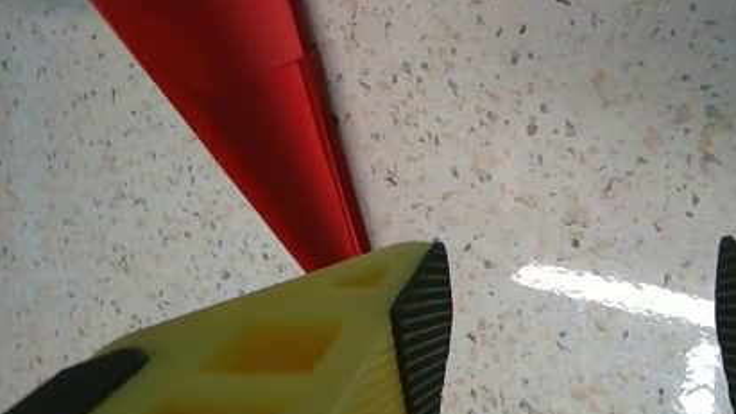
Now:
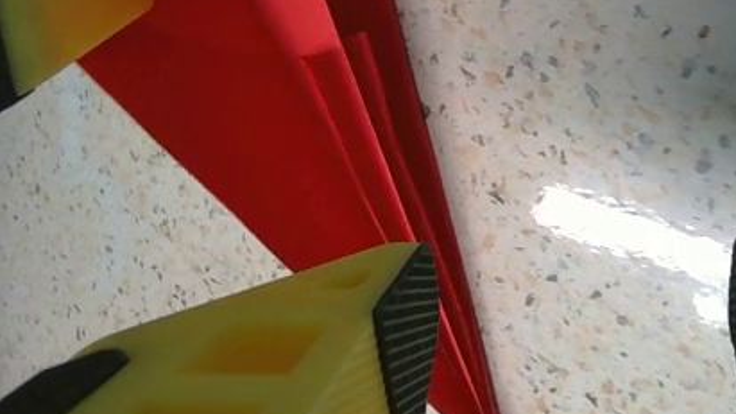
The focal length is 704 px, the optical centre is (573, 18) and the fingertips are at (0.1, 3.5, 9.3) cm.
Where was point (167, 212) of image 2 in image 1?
[125, 248]
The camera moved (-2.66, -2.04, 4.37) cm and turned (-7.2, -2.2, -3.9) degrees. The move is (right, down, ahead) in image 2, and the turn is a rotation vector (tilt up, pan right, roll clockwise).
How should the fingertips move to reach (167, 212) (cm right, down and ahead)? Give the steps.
In image 1: (125, 248)
Lens distortion: small
With the camera's turn undone = (125, 248) rotated by (7.2, 2.2, 3.9) degrees = (164, 121)
Shift in y = 121 - 212 = -91 px
Pixels from centre = 121 - 18 = 103 px
Depth = (focal length × move down - pixels from centre × move ahead) / shift = (704 × (-2.04) - 103 × 4.37) / (-91) = (-1436.16 - 450.11) / (-91) = -1886.27 / (-91) = 20.7 cm
Right of the camera ≈ -12.1 cm
Down from the camera ≈ 5.8 cm
From the fingertips = (right, down, depth) - fingertips = (-12.1, 5.8, 20.7) - (0.1, 3.5, 9.3) = (-12.2, 2.3, 11.4) cm
Between the fingers? no
